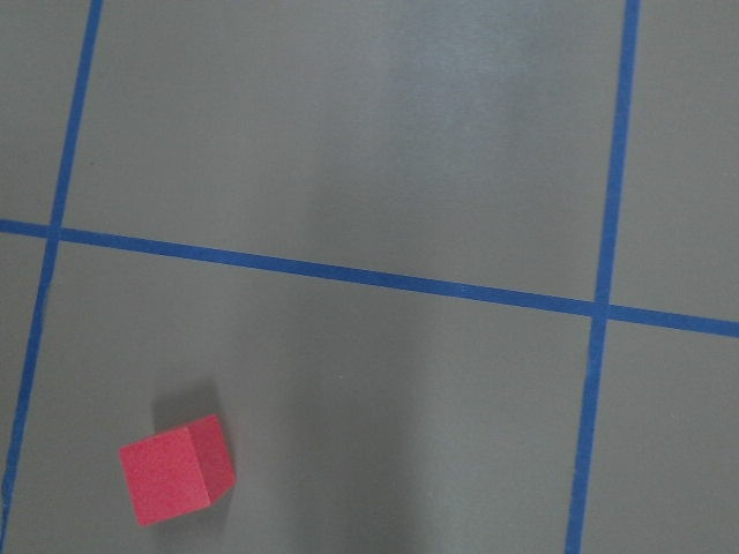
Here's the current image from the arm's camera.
Estimate the red block's real width, not how big it looks in the image. Answer in m. Tell me briefly.
Answer: About 0.066 m, judging by the image.
Checking: how far is the red block from my camera right now? Answer in m. Tell me briefly.
Answer: It's about 0.334 m away.
